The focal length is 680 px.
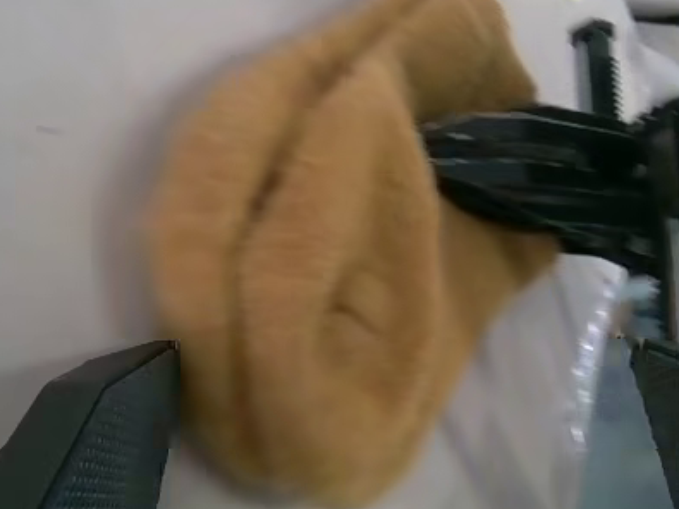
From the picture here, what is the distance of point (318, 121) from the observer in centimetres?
12.0

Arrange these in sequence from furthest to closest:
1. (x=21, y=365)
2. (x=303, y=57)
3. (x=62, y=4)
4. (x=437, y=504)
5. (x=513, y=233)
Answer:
(x=513, y=233), (x=437, y=504), (x=303, y=57), (x=62, y=4), (x=21, y=365)

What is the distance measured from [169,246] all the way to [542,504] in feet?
0.564

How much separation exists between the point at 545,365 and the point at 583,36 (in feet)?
0.380

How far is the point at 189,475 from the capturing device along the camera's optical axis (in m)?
0.098

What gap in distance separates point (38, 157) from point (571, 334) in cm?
23.1

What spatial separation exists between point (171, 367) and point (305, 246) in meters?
0.028

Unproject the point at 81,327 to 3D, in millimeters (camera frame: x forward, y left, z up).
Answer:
(95, 36, -10)

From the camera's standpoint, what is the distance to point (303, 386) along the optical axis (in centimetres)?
9.7

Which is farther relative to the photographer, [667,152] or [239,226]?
[667,152]

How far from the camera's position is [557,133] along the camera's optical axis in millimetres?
188

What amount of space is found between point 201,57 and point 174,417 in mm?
71

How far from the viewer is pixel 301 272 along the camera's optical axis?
4.02 inches

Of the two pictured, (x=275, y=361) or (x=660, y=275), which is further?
(x=660, y=275)

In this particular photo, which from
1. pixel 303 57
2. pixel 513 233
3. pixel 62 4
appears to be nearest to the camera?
pixel 62 4

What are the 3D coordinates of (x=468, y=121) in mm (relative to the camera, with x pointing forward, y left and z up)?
(178, -33, 34)

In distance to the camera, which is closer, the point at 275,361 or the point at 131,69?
the point at 275,361

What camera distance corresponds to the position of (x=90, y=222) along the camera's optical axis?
0.101 meters

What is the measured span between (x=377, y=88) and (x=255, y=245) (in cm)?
4.7

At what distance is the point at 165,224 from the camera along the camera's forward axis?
0.330 feet

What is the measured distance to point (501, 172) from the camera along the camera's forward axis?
179 millimetres

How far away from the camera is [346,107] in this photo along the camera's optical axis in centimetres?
12.4

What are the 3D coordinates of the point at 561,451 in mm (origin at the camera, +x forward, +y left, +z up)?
(240, -81, -72)
